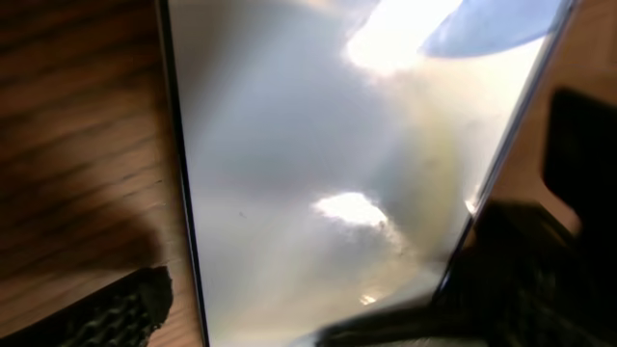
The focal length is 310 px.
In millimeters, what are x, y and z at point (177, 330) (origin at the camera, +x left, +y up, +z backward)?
(51, -61, -121)

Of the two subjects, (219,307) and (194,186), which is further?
(219,307)

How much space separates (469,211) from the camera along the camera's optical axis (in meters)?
0.160

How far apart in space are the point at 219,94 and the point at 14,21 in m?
0.042

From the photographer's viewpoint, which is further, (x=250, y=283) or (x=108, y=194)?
(x=250, y=283)

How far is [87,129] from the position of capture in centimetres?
7.6

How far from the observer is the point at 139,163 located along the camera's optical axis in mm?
86

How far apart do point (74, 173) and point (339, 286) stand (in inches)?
4.51

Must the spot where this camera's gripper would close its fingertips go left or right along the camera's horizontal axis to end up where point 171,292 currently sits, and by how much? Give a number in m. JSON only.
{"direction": "left", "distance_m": 0.041}

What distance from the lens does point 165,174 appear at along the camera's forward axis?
0.297 feet

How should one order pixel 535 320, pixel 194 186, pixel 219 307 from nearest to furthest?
pixel 535 320
pixel 194 186
pixel 219 307

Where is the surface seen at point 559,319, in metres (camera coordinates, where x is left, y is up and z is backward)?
(-0.053, -0.031, -0.066)

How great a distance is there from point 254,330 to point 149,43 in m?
0.120

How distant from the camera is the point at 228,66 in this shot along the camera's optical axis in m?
0.083

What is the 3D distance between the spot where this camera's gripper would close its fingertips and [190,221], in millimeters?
42

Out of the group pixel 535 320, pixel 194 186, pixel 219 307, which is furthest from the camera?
pixel 219 307

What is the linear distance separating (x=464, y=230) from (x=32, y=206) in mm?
176

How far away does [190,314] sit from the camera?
0.394ft

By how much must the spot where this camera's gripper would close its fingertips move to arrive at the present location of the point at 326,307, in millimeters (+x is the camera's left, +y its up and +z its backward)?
(-9, -31, -56)

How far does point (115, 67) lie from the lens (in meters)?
0.073

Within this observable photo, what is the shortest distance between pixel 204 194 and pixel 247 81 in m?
0.037

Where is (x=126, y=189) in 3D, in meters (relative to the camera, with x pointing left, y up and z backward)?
(0.051, -0.004, -0.087)

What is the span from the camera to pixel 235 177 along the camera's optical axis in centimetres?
10.0

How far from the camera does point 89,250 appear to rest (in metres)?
0.090

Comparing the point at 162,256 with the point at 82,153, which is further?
the point at 162,256

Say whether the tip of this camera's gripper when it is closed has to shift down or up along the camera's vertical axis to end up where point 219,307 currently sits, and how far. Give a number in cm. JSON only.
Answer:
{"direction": "down", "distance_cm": 1.9}
